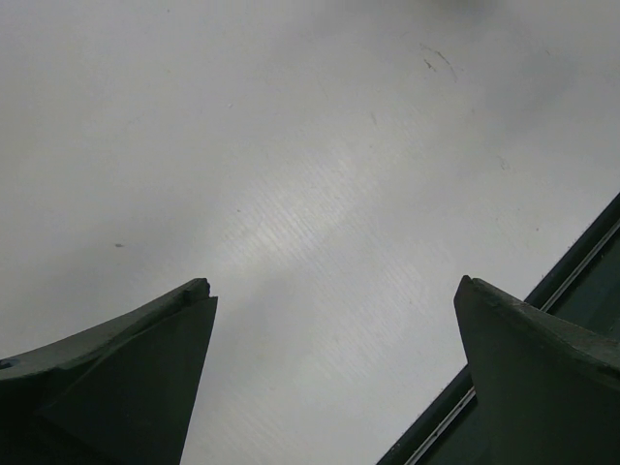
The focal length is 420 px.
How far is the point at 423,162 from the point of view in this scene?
37.5 cm

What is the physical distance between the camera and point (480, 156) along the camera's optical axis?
1.276ft

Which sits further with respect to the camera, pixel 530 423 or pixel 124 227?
pixel 124 227

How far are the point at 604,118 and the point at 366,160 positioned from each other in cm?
28.4

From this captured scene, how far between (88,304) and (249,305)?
11.3 centimetres

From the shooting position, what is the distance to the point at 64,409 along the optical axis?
70 millimetres

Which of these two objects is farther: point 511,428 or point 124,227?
point 124,227

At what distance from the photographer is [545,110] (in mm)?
410

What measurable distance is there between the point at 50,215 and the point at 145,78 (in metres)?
0.120

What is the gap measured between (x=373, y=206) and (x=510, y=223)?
0.144m

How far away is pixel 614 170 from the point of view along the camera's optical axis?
16.89 inches

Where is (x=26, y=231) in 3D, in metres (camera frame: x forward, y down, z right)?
(0.301, -0.001, -0.196)

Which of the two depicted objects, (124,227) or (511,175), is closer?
(124,227)

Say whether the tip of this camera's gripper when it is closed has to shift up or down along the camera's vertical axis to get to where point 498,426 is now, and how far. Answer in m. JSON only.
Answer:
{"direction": "down", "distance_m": 0.031}

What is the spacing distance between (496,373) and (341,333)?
246mm

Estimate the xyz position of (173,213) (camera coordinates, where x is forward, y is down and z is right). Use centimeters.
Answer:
(32.4, -1.4, -10.3)

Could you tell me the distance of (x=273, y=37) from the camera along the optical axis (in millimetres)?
348

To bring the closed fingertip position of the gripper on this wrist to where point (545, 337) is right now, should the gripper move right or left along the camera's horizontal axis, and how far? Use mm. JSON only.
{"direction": "right", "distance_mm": 43}

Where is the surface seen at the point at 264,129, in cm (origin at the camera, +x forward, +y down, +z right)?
(34.3, -8.3, -3.7)

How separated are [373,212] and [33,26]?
28.5 centimetres

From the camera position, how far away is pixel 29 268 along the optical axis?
0.987ft

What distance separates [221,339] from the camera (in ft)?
1.075

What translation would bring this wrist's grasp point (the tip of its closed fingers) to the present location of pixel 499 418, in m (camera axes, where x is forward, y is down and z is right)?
(-0.041, 0.029, 0.043)

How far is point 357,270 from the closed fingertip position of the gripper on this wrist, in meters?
0.209

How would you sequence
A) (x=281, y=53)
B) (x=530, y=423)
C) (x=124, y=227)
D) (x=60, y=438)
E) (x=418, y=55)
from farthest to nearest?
1. (x=418, y=55)
2. (x=281, y=53)
3. (x=124, y=227)
4. (x=530, y=423)
5. (x=60, y=438)

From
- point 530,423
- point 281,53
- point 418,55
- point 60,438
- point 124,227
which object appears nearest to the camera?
point 60,438

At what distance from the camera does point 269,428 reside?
333 mm
